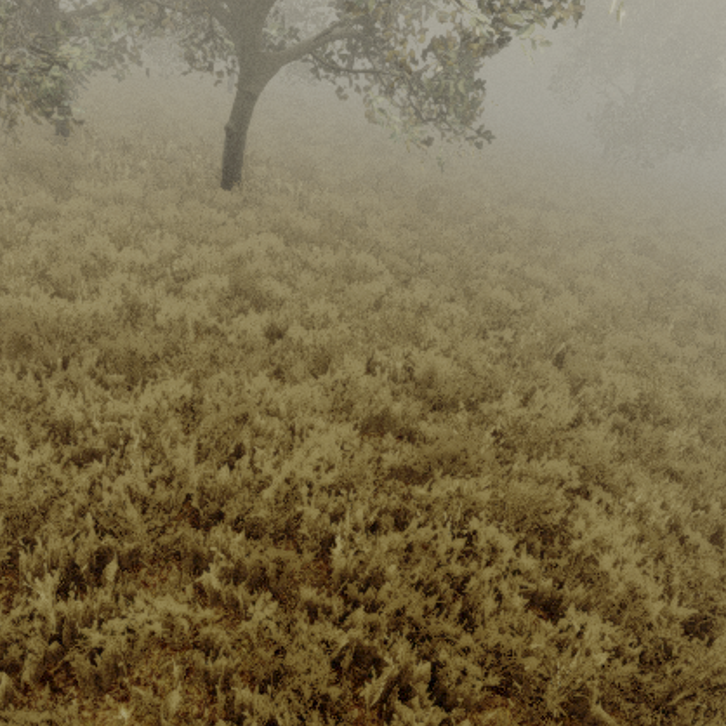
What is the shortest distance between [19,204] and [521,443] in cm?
852

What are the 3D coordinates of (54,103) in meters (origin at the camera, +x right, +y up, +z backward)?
(-5.16, 4.25, -9.71)

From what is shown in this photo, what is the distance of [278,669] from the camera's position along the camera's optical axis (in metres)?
3.12

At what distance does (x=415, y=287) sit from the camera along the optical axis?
8665 millimetres

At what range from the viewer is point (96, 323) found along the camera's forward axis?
5968 mm

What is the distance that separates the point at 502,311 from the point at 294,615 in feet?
22.2

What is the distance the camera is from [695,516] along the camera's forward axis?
5.52 meters

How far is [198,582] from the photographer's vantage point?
3.74 metres

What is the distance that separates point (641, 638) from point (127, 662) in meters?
3.44

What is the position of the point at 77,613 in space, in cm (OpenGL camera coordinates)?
(-167, -147, -301)

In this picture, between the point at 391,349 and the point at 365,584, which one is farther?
the point at 391,349

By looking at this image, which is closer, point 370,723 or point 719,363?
point 370,723

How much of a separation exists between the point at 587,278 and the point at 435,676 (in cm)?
929

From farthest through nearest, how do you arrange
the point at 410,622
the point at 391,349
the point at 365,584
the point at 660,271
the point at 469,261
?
the point at 660,271, the point at 469,261, the point at 391,349, the point at 365,584, the point at 410,622

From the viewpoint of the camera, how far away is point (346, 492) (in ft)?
14.3

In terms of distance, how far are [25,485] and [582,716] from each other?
13.2 feet

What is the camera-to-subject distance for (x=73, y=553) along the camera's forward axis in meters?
3.48

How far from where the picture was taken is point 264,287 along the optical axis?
7.60 meters

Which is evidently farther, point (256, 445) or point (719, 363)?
point (719, 363)

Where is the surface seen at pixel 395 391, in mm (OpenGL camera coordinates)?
(363, -366, -6532)

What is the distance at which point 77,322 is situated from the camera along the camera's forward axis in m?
5.77

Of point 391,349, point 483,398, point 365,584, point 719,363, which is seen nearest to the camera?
point 365,584

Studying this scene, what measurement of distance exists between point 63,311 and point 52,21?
9.10 m
